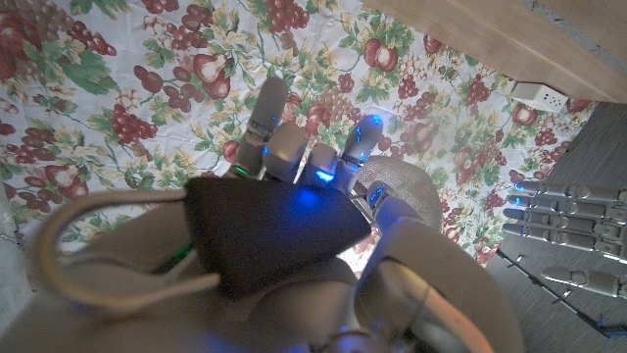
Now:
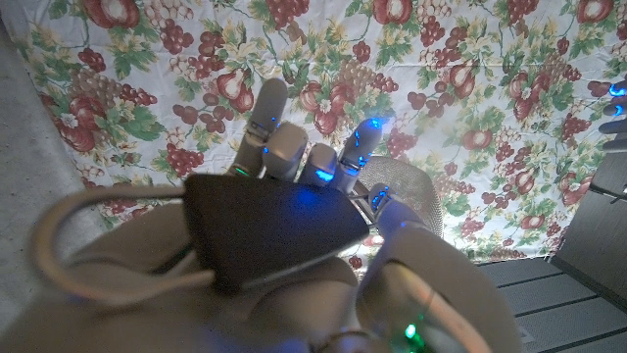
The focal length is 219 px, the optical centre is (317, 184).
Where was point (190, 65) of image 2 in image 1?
[168, 31]
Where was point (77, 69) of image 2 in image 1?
out of view
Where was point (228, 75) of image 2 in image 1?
[208, 57]
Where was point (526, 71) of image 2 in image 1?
[471, 146]
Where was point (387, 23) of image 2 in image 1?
[373, 66]
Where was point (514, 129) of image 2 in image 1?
[453, 191]
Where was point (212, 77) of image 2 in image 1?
[189, 53]
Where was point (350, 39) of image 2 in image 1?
[338, 68]
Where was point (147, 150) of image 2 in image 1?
[87, 103]
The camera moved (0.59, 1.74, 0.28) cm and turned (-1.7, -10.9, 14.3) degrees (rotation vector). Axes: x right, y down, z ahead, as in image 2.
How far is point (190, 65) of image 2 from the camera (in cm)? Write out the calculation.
In image 1: (168, 31)
Lens distortion: small, but non-square pixels can throw off triangulation
Depth ≈ 48.7 cm
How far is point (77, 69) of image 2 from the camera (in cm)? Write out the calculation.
In image 1: out of view, so can't triangulate
Depth ≈ 46.3 cm
